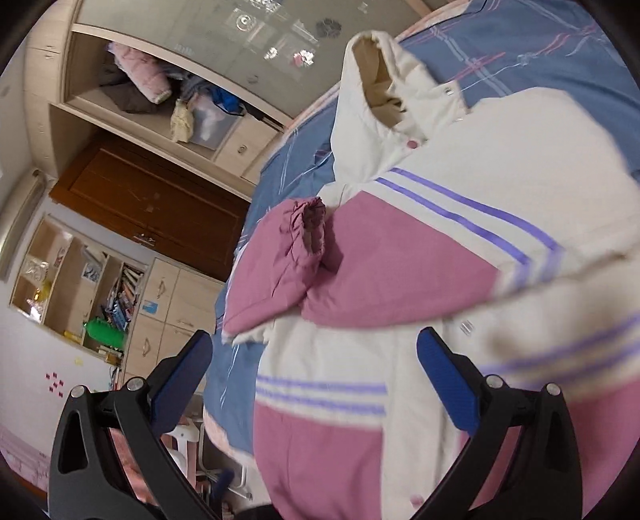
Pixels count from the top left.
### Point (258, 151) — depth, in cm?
121 cm

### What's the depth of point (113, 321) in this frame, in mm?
1318 mm

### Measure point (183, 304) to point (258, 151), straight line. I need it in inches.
42 in

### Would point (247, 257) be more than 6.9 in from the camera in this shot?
yep

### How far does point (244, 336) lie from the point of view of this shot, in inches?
15 in

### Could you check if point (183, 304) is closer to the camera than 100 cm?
nope

